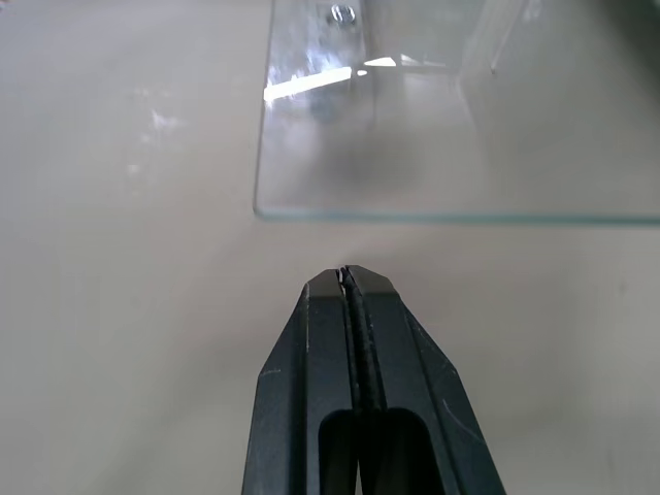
Say whether the surface at (338, 279) is located less than 5.8 centimeters from the camera that shot this.
A. No
B. Yes
Answer: A
what depth is the surface at (393, 295) at
A. 16.3 centimeters
B. 7.6 centimeters
C. 35.1 centimeters
D. 3.5 centimeters
Answer: B
How far back from the lens is the surface at (397, 366)?
A. 27.2 centimeters
B. 6.3 centimeters
C. 13.1 centimeters
Answer: B
please estimate depth for the surface at (289, 405)
A. 6.0 centimeters
B. 10.6 centimeters
C. 18.6 centimeters
Answer: A
So how far away from us is the surface at (354, 380) in this picture?
A. 6.4 centimeters
B. 12.3 centimeters
Answer: A
Quick one: depth of the surface at (328, 349)?
A. 3.4 centimeters
B. 6.6 centimeters
C. 12.8 centimeters
Answer: B
How long would a straight line from the surface at (309, 348) to the surface at (393, 295) be?
A. 3.3 centimeters
B. 2.0 centimeters
Answer: B
How far does the surface at (309, 348) lie from the point of view of this shot?
A. 3.7 centimeters
B. 6.6 centimeters
C. 2.0 centimeters
D. 1.1 centimeters
Answer: B
